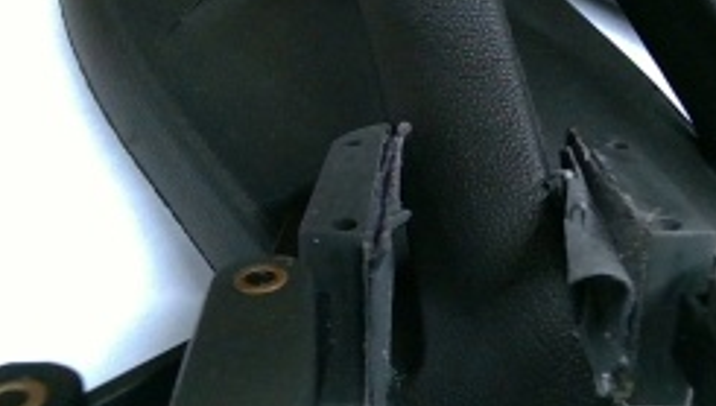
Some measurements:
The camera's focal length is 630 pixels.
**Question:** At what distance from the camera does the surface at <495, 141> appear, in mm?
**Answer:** 88 mm.

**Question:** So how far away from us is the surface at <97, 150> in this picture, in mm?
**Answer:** 142 mm.

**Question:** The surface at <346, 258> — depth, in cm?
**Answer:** 7.4 cm.

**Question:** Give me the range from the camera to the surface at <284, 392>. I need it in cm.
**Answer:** 5.7 cm.

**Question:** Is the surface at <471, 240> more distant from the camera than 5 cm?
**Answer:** Yes.

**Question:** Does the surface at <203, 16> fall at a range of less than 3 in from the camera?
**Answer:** No.

